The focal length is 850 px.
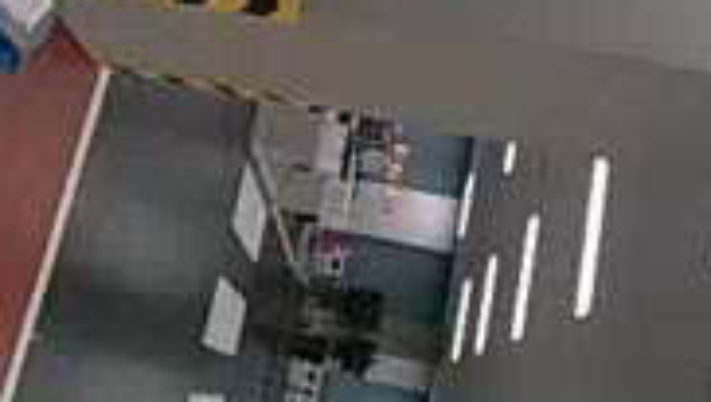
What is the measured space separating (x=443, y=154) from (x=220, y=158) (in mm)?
9268

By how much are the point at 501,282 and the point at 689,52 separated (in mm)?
8317

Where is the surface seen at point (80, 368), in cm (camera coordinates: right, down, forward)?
(-121.5, 74.0, 366.9)

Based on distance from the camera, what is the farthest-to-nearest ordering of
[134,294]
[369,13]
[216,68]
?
[134,294], [216,68], [369,13]

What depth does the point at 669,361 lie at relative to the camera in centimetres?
465.0

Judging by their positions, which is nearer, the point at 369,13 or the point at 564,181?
the point at 369,13

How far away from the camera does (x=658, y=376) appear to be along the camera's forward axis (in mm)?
4782

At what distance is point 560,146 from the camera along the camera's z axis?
2.876 m

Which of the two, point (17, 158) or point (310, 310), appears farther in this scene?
point (310, 310)

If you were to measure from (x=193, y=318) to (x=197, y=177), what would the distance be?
1358mm

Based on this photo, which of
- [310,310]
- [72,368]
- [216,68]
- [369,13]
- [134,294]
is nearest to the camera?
[369,13]

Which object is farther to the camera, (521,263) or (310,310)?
(310,310)

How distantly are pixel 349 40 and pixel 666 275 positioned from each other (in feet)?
10.558

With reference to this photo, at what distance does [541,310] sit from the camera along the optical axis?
8077mm

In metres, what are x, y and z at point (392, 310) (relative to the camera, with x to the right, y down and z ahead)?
(0.600, 1.930, 15.569)

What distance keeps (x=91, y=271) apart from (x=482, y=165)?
10.128 meters

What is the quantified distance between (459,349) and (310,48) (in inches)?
424.64

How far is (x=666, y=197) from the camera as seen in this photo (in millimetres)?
5210

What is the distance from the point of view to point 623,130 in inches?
104.37

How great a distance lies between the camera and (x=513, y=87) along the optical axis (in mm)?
2482

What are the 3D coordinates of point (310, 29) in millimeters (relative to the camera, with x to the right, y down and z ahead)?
(-130, -482, 2351)

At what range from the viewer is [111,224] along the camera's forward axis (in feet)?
12.107

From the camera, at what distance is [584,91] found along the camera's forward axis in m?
2.432
